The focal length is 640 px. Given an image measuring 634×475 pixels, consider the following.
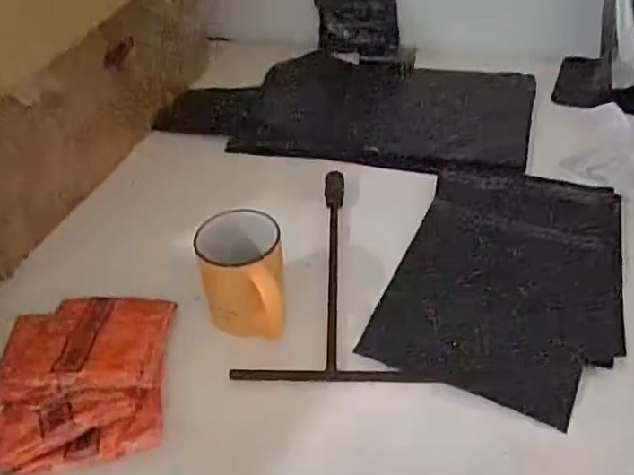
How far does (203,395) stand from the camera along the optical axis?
1.788ft

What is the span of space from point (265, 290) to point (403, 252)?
0.186 m

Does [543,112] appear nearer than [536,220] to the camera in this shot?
No

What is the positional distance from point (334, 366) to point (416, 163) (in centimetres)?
31.5

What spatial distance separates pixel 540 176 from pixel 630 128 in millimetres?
170

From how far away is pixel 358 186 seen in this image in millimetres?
777

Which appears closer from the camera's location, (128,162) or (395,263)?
(395,263)

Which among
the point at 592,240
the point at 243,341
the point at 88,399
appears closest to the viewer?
the point at 88,399

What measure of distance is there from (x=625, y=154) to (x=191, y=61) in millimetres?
661

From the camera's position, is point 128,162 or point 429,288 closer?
point 429,288

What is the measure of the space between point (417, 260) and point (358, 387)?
6.48 inches

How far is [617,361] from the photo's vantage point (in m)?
0.569

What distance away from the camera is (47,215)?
0.745 m

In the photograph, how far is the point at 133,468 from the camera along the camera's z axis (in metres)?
0.500

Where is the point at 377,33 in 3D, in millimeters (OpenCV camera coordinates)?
(100, -334, 1047)

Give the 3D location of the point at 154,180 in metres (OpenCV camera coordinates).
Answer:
(-0.212, -0.074, 0.828)

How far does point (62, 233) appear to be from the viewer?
0.762 metres

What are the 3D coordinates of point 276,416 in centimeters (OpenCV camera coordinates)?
(-3.5, 15.4, 54.6)

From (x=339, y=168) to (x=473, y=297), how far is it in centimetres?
26.8

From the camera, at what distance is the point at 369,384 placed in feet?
1.853

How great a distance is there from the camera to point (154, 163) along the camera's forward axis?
2.785 feet

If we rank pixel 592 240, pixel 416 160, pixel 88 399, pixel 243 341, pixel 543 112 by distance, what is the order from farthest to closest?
1. pixel 543 112
2. pixel 416 160
3. pixel 592 240
4. pixel 243 341
5. pixel 88 399

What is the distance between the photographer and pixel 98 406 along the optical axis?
0.522 metres
